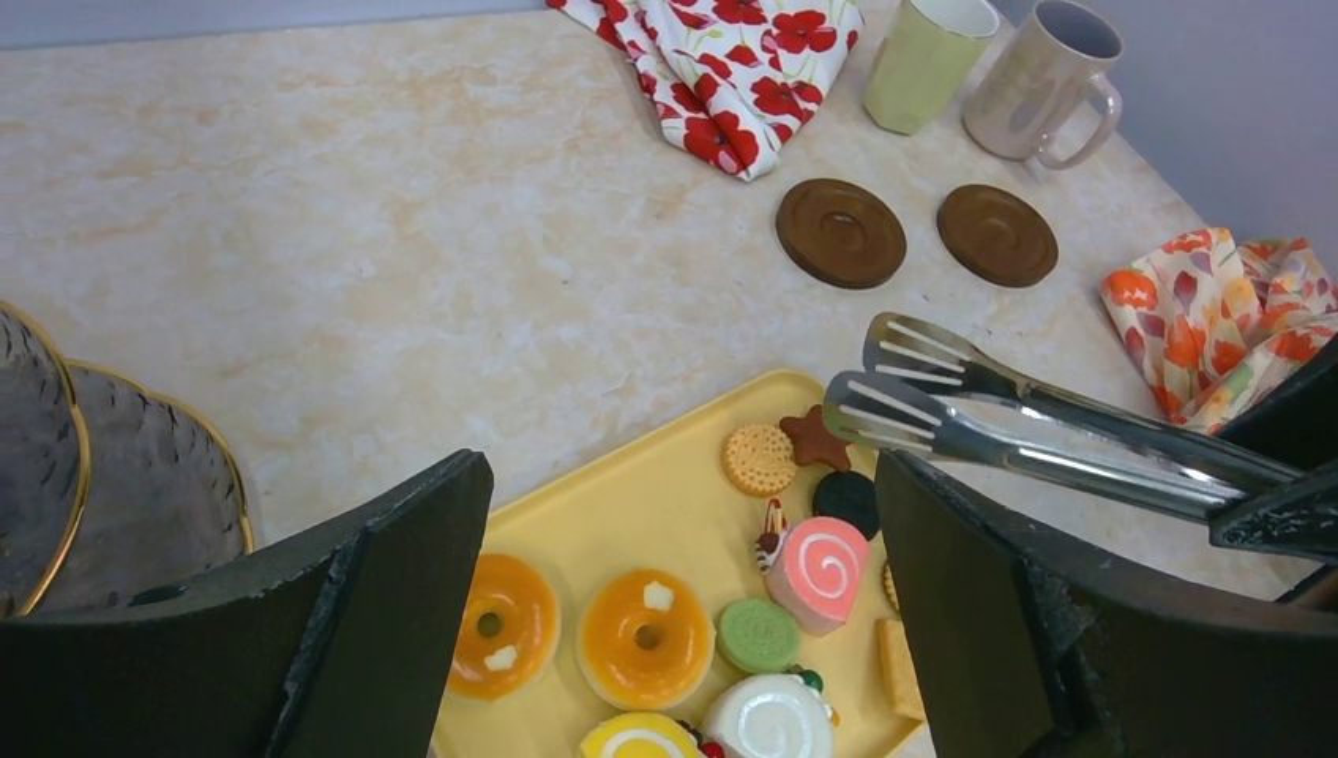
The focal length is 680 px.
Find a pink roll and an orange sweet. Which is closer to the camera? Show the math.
Pink roll: at (814, 575), depth ≈ 37.3 cm
Orange sweet: at (513, 616), depth ≈ 33.1 cm
Depths: 33.1 < 37.3
Closer: orange sweet
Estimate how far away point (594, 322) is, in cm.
47.0
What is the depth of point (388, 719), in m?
0.098
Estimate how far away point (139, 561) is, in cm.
33.3
